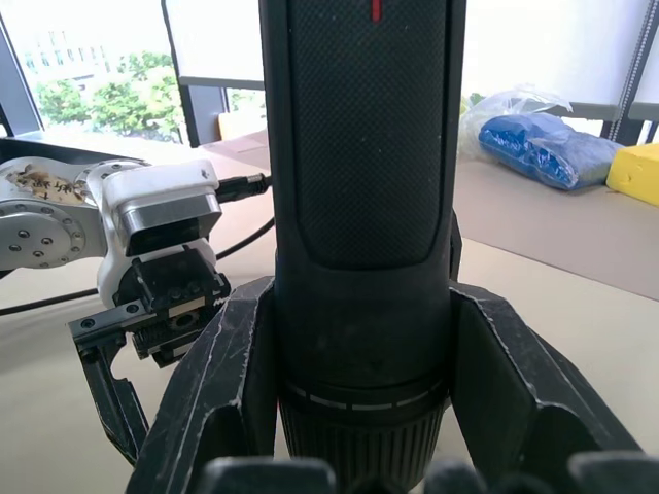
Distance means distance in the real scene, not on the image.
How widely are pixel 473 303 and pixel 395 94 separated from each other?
0.040m

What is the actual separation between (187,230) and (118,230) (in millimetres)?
27

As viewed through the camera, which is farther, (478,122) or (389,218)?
(478,122)

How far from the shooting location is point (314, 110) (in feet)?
0.203

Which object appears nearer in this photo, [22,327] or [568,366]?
[568,366]

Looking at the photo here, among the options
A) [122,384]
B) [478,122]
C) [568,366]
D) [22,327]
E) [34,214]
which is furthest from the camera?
[478,122]

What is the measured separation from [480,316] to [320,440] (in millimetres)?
40

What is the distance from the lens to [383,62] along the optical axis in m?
0.059

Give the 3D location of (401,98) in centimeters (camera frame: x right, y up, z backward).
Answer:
(1.1, 2.2, -6.1)

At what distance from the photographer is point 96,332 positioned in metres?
0.165

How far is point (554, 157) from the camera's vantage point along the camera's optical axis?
497 millimetres

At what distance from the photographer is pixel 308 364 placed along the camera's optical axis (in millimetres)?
76

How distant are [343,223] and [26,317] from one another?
1.087ft

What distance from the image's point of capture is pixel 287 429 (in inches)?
3.56

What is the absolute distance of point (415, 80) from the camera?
0.198ft

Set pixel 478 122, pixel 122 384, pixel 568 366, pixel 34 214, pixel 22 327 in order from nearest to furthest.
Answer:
1. pixel 568 366
2. pixel 122 384
3. pixel 34 214
4. pixel 22 327
5. pixel 478 122

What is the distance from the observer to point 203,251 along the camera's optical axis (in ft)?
0.678

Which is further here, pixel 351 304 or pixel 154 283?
pixel 154 283

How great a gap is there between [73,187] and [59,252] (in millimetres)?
39

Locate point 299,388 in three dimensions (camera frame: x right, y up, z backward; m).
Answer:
(-0.006, -0.028, -0.079)

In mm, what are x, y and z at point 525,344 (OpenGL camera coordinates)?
(31, -16, -65)

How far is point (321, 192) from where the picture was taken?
0.212 feet

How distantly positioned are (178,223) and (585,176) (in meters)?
0.499
